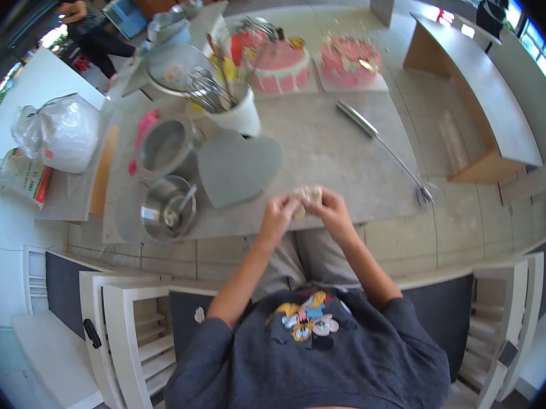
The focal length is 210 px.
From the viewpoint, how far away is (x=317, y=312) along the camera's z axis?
0.980ft

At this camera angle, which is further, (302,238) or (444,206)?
(444,206)

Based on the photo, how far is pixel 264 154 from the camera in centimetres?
40.9

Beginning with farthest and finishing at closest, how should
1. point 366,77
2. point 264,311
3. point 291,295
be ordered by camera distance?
point 366,77, point 291,295, point 264,311

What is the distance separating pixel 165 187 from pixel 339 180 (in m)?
0.41

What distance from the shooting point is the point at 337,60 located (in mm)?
458

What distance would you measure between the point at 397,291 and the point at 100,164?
3.535 ft

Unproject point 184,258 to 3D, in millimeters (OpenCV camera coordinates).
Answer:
(-460, 276, 995)

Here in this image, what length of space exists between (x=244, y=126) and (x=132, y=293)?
557 millimetres

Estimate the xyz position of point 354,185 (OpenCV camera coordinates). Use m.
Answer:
(0.189, -0.044, 0.458)

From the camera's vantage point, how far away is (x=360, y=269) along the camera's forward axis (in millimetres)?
349

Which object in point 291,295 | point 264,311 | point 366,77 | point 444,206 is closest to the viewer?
point 264,311

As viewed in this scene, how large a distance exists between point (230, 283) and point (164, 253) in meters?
0.84

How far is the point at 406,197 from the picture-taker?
436 millimetres

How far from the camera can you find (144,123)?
1.839ft

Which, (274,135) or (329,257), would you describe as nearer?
(329,257)

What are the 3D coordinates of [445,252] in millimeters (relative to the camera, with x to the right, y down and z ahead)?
(880, 236, 781)

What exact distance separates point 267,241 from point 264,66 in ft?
1.65

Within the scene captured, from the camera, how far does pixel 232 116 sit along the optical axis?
41.4cm

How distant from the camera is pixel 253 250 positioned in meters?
0.36

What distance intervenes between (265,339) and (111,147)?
876mm

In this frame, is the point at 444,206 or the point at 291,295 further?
the point at 444,206

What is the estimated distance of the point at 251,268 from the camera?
36.0 centimetres
